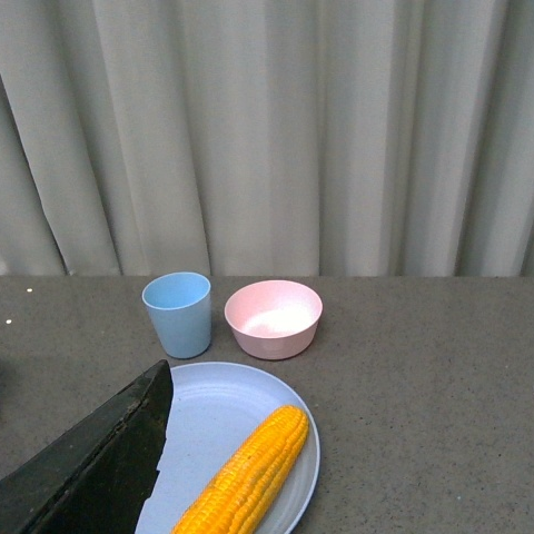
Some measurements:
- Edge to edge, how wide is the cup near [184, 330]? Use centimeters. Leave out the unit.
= 6.9
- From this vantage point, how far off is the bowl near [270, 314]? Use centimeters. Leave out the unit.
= 60.8
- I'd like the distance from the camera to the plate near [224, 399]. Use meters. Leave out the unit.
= 0.471
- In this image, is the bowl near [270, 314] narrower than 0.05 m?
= No
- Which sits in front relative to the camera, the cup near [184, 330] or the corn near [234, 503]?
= corn
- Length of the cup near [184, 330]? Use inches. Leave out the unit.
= 4.1
